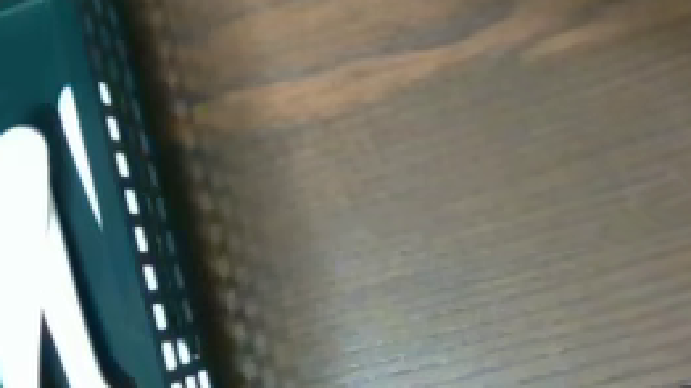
Query: Can you tell how far the green basket @ column 175, row 294 is from the camera? I need it in millimeters. Roughly is fine. Just the number.
Result: 280
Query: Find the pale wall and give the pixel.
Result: Not found
Query: How much is the distance from the point at column 444, row 368 to the point at column 433, row 344? I need it in millimeters. Roughly is fine. Just the number.
Result: 8
